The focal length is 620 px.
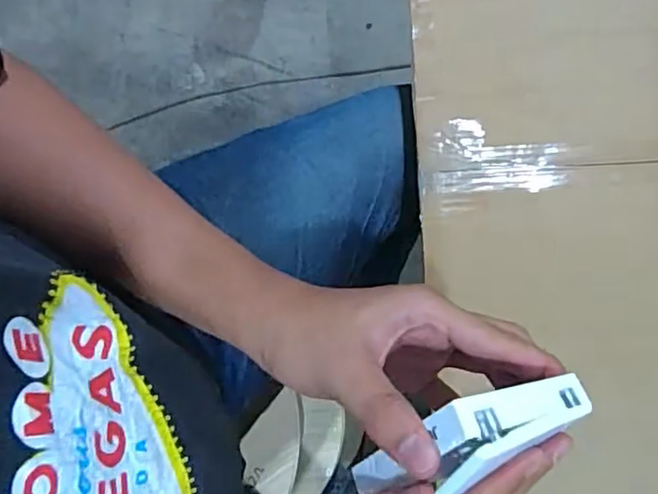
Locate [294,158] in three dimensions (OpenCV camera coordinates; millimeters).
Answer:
(-30, -84, 601)

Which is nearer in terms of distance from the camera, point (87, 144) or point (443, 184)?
point (87, 144)

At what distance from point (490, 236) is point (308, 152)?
0.191 metres

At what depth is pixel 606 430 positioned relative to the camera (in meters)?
0.536

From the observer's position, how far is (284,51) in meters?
1.432

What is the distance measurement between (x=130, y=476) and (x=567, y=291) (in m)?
0.410

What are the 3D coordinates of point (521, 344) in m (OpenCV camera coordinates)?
(0.098, 0.049, 0.304)

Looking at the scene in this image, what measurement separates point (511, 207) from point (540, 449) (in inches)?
12.54

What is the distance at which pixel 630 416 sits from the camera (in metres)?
0.533

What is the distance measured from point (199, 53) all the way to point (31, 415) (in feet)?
4.327

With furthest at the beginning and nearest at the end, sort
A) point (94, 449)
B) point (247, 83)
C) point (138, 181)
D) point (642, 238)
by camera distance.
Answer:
point (247, 83) → point (642, 238) → point (138, 181) → point (94, 449)

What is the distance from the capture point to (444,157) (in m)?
0.567

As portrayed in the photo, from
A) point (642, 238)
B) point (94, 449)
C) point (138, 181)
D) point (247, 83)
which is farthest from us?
point (247, 83)

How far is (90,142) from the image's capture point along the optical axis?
0.378m

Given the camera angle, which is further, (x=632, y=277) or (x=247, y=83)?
(x=247, y=83)

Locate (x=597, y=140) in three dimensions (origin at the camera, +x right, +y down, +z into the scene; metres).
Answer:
(0.253, -0.101, 0.555)

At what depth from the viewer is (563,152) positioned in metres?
0.559

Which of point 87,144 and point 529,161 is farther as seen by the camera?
point 529,161

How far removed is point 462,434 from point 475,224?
343 millimetres

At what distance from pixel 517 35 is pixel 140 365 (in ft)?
1.534

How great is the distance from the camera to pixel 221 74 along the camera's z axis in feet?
4.750

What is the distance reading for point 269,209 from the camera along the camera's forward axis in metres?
0.569

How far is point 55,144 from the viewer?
1.206 ft
